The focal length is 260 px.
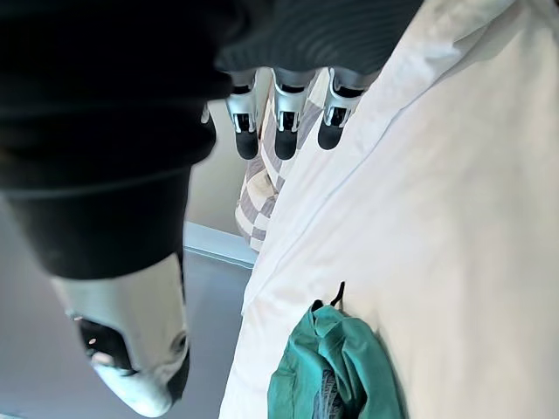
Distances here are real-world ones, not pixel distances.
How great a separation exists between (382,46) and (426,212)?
0.709ft

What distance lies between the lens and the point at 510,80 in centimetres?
21.0

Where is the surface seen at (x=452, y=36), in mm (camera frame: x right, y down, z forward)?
(172, -175, 249)

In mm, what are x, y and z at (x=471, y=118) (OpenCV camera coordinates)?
(175, -89, 231)

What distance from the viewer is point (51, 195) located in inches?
1.82

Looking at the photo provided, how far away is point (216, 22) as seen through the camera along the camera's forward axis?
0.049 m

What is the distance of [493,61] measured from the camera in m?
0.228

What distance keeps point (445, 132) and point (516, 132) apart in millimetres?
60

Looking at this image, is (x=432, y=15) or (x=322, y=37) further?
(x=432, y=15)

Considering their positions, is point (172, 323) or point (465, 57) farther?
point (465, 57)

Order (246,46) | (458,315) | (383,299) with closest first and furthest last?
(246,46) < (458,315) < (383,299)

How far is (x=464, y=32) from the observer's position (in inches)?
9.63

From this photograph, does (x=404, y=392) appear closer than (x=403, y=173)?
Yes

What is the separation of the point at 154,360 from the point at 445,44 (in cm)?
34.2

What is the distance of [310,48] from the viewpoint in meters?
0.069

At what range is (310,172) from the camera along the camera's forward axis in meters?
0.546

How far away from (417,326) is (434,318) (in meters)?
0.019

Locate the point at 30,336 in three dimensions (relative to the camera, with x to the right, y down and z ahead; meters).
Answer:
(-0.971, 0.468, 1.041)

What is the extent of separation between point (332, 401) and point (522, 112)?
11.10 inches

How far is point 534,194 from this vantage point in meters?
0.178

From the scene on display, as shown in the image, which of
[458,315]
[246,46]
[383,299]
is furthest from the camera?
[383,299]

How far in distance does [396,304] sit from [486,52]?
249 mm

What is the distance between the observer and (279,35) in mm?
63
